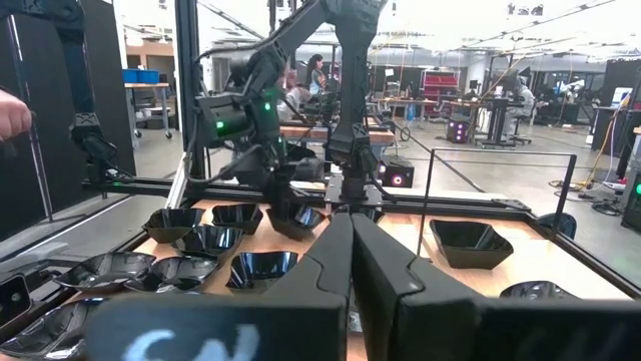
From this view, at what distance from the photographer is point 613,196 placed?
267.9 centimetres

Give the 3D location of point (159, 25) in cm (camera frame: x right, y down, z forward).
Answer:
(-179.1, -171.0, 359.6)

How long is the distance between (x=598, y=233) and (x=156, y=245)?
2706 mm

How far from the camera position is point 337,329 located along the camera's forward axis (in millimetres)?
33

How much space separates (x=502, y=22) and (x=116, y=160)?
13.960 ft

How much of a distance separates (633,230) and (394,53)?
9.101 ft

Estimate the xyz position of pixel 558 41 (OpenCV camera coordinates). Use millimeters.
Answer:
(2706, -1542, 3616)

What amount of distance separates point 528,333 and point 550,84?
4.69 meters

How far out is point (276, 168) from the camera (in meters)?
0.54

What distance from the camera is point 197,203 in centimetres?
66.9

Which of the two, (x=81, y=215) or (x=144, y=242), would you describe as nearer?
(x=144, y=242)

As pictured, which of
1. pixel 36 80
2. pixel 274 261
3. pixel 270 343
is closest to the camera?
pixel 270 343

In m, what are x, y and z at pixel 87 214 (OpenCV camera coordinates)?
(-1.528, 0.237, 2.111)

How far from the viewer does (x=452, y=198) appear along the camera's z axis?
707 mm

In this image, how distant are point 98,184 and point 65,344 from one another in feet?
1.67

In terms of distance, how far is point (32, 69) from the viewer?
1886 mm

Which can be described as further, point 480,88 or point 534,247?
point 480,88

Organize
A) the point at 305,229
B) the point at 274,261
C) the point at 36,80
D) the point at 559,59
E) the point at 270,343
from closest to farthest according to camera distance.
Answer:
1. the point at 270,343
2. the point at 274,261
3. the point at 305,229
4. the point at 36,80
5. the point at 559,59

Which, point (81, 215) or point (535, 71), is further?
point (535, 71)

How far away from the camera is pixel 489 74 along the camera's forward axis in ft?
12.45

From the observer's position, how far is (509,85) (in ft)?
12.43

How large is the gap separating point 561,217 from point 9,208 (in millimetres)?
2457

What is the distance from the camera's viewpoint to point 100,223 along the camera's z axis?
2.01 m
